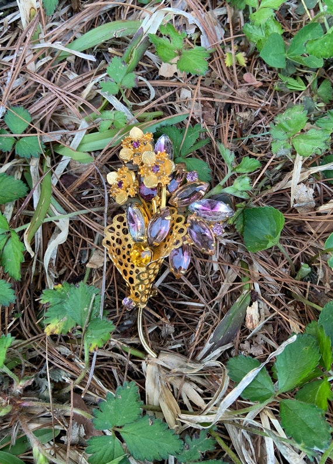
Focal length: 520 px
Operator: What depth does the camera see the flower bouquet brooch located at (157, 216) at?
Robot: 0.191 metres
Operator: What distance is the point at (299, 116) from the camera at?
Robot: 0.207 metres
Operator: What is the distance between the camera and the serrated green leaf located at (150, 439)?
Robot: 0.182 metres
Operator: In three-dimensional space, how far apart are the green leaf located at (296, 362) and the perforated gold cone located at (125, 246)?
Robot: 0.076 metres
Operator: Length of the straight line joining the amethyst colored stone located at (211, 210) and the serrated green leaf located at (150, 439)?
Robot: 0.084 metres
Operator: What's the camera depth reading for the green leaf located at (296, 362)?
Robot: 0.189 metres
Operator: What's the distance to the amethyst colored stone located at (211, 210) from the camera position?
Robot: 0.196 metres
